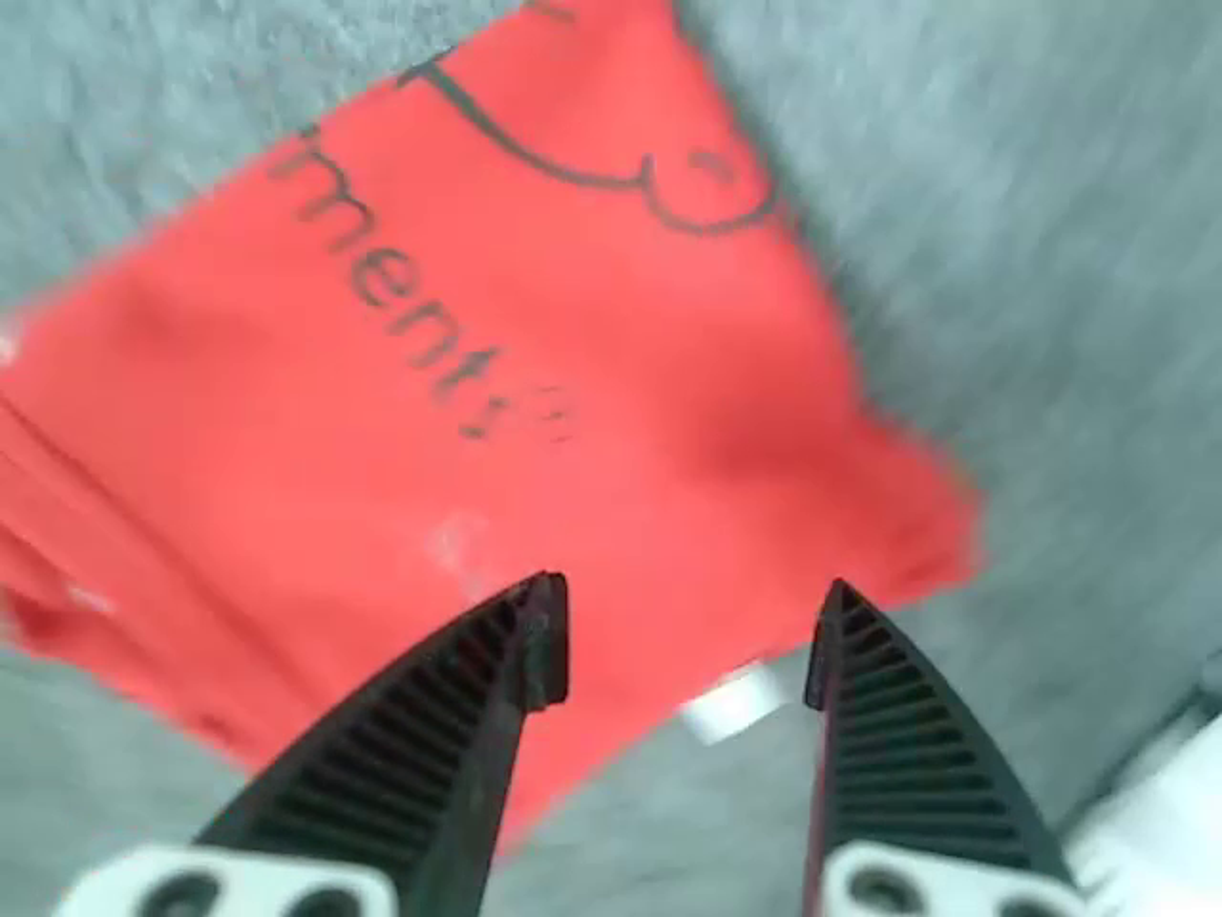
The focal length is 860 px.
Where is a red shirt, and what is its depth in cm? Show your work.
Pixel: (478, 289)
Edge pixels: (105, 682), (802, 249)
Size in pixels = √((802 - 105)² + (682 - 249)²) = 821 px
True size ≈ 20.1 cm
Distance from the camera = focal length · true size / size in pixels = 860 · 20.1 / 821 = 21.1 cm
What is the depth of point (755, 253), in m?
0.194
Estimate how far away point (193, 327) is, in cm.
19.9
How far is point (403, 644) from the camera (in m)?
0.217
